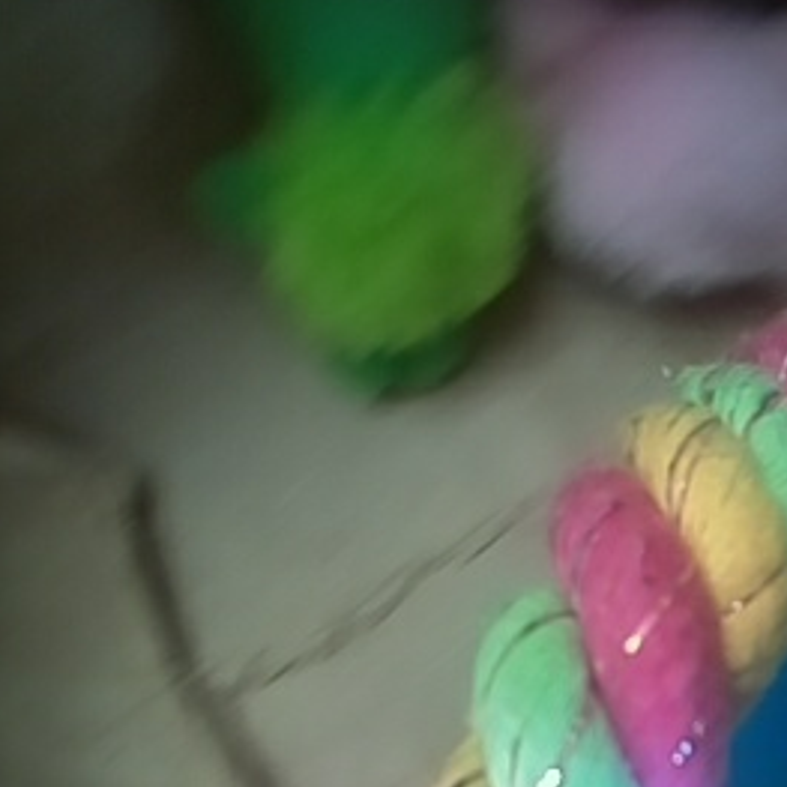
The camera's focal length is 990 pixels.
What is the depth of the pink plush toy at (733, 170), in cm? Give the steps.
Actual size ≈ 3.8 cm
Opposite edges: (716, 287), (757, 12)
Apparent size = √((757 - 716)² + (287 - 12)²) = 278 px
Depth = focal length × actual size / apparent size = 990 × 3.8 / 278 = 13.5 cm
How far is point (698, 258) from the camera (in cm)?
14.4
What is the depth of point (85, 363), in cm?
17.4
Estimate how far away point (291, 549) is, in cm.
17.3
